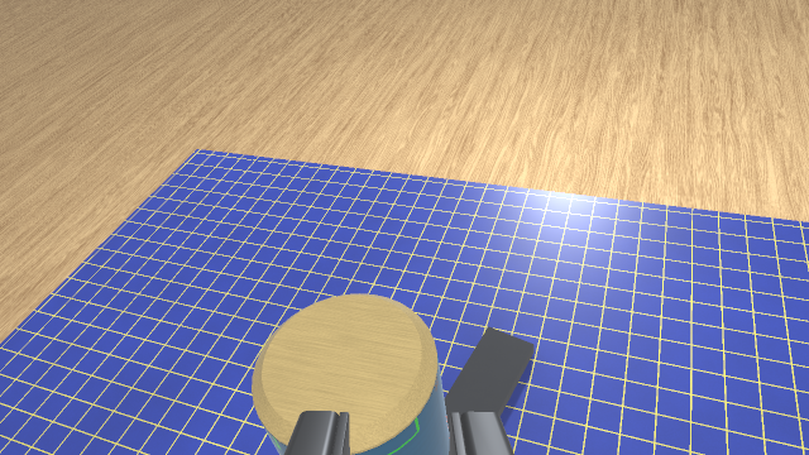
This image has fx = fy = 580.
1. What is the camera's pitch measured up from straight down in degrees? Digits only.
48
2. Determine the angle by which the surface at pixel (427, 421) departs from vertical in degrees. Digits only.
0
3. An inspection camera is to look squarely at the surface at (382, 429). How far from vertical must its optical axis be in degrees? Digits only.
45
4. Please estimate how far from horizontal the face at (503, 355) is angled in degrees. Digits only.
0
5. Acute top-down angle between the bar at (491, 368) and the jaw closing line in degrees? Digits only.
58
